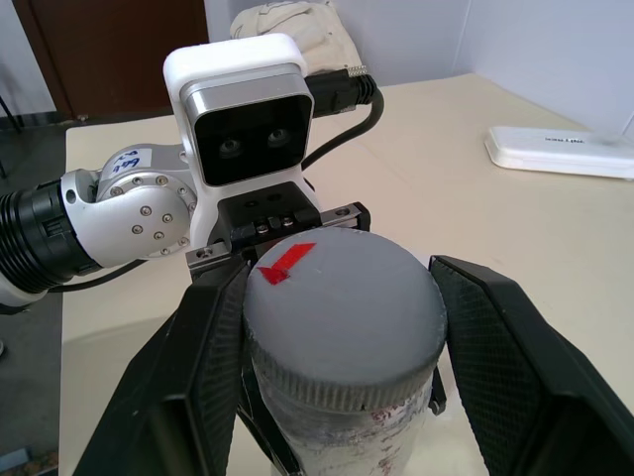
how wide would u say the ribbed grey lid is
I need it in meters.
=> approx. 0.046m
What's the camera depth reading for the ribbed grey lid (meters)?
=> approx. 0.090m
